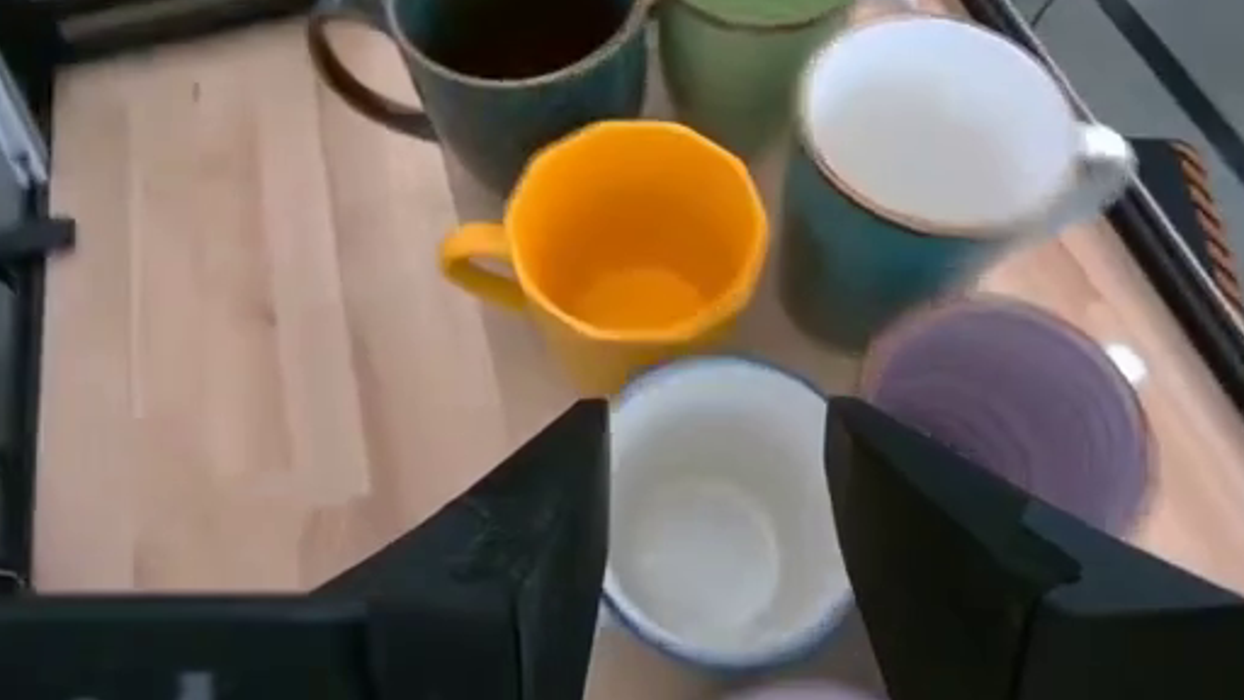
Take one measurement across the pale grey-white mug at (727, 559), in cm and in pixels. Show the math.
Actual size ~ 8.4 cm
Endpoints: (727, 358), (727, 669)
Apparent size = 669 - 358 = 311 px
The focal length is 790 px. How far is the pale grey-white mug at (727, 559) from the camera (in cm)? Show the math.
Depth = focal length * actual size / apparent size = 790 * 8.4 / 311 = 21.3 cm
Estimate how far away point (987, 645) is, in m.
0.06
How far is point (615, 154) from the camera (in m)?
0.30
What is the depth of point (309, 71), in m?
0.62
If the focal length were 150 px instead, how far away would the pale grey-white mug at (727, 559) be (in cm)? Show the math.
Depth = focal length * actual size / apparent size = 150 * 8.4 / 311 = 4.1 cm
